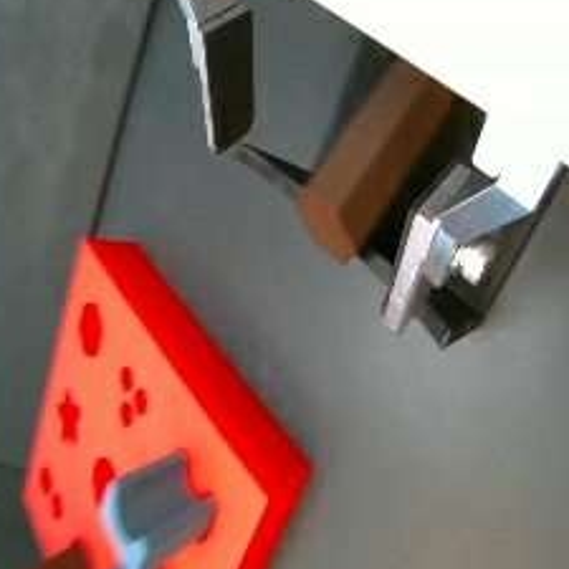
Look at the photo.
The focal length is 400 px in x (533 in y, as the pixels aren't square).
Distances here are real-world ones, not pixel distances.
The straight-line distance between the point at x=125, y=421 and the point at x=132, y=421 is 1.5 centimetres.
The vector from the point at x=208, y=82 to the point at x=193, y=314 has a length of 19.9 centimetres.
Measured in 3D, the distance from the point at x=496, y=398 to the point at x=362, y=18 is 17.0 centimetres.
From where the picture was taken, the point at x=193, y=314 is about 32.5 centimetres away.
